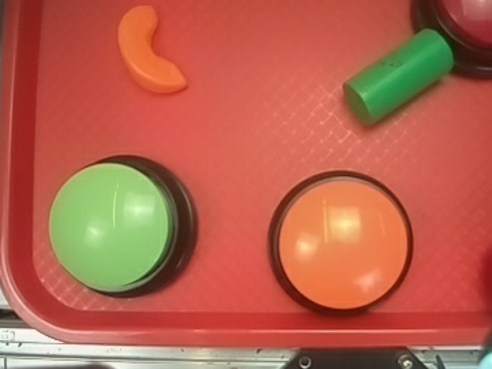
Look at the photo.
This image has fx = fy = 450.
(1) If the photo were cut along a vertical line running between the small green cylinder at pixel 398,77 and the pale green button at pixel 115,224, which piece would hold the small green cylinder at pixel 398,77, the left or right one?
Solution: right
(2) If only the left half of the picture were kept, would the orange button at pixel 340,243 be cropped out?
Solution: yes
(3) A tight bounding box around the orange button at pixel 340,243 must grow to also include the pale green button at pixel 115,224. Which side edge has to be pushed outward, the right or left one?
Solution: left
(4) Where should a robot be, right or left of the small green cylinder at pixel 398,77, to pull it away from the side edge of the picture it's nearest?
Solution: left
